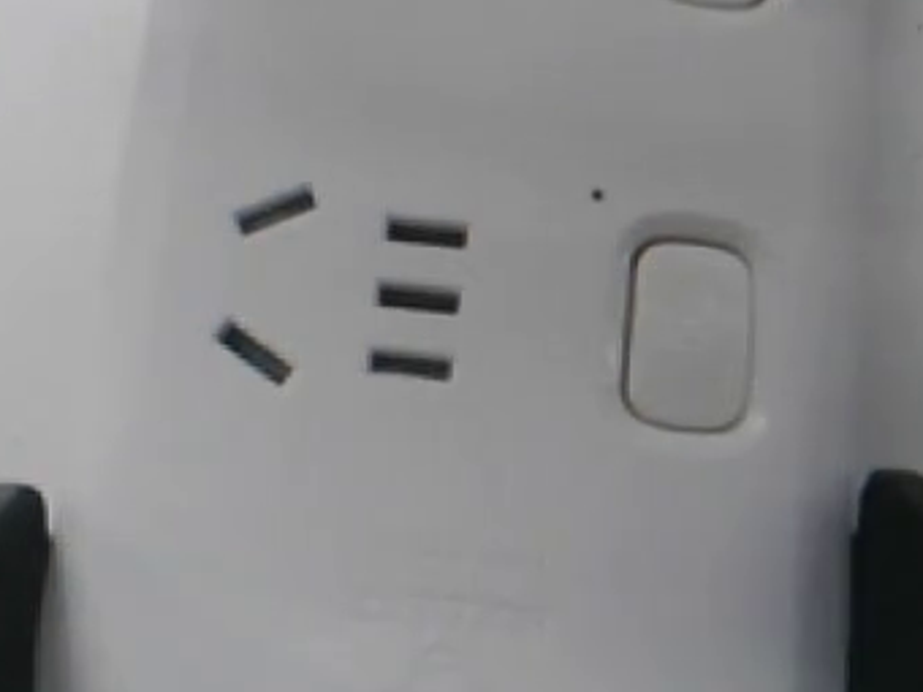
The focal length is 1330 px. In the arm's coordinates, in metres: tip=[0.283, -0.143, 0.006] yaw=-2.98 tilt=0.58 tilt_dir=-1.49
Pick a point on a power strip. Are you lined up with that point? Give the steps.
Power strip: pixel (471, 606)
Where the gripper would land: (454, 629)
Error right in the image ≈ 0.000 m
Error up in the image ≈ 0.002 m
Image right, in the arm's axes = (cos(yaw), sin(yaw)) = (cos(-2.98), sin(-2.98)) = (-0.987, -0.161)
Image up, in the arm's axes = (-sin(yaw), cos(yaw)) = (0.161, -0.987)
Move = error right * image right + error up * image up = 0.000 * (-0.987, -0.161) + 0.002 * (0.161, -0.987) = (0.000, -0.002) m
Goal = tip + move = (0.283, -0.143) + (0.000, -0.002) = (0.283, -0.145) m
Length of the move = sqrt(0.000^2 + (-0.002)^2) = 0.002 m
Lined up (within 0.02 m)? 0.002 < 0.02, so yes
